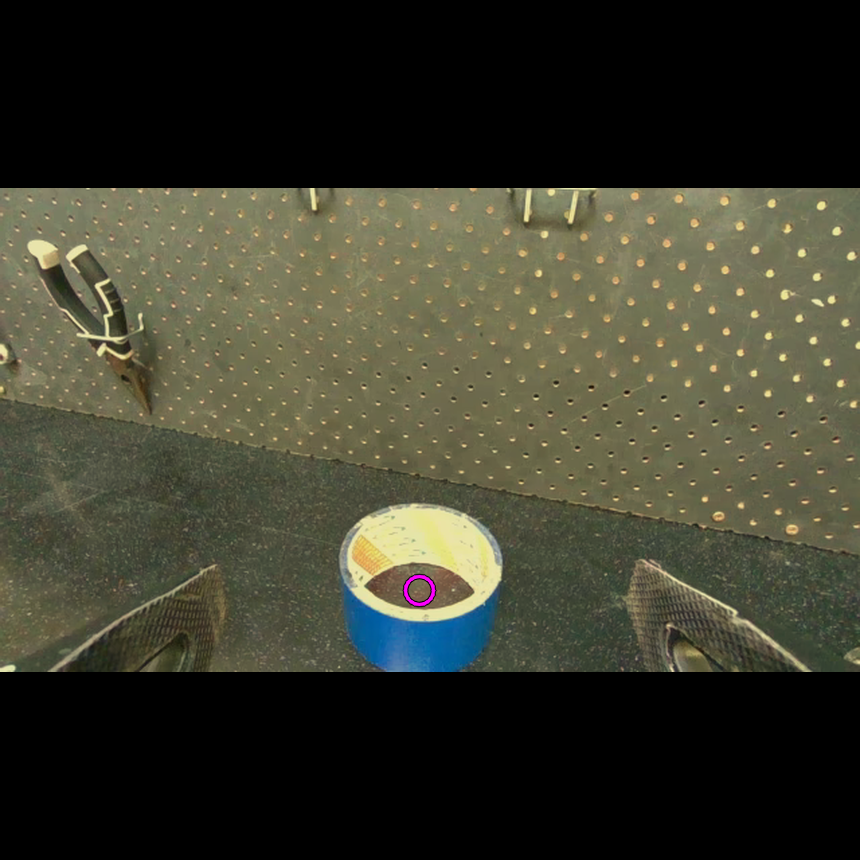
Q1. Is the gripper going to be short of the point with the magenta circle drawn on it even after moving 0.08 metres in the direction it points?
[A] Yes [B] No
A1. [A] Yes

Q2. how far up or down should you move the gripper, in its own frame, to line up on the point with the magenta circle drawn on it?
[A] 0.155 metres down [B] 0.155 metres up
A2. [A] 0.155 metres down

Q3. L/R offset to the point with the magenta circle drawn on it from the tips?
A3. 0.008 metres left

